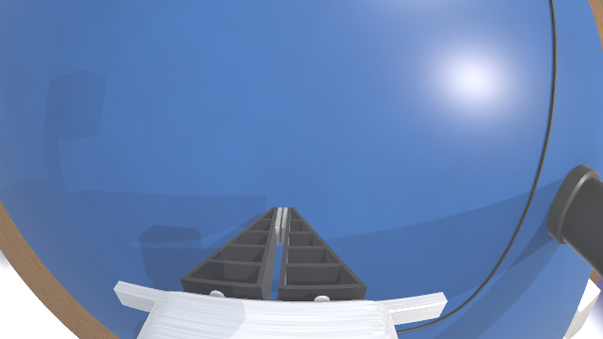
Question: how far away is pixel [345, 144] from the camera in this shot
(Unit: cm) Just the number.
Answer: 15.2

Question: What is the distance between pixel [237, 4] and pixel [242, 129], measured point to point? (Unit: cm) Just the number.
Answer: 7.6

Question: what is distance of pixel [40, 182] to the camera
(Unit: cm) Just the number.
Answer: 16.7

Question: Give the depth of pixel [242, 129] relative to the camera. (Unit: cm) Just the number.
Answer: 14.9

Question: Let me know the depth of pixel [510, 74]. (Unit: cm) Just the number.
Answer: 13.0

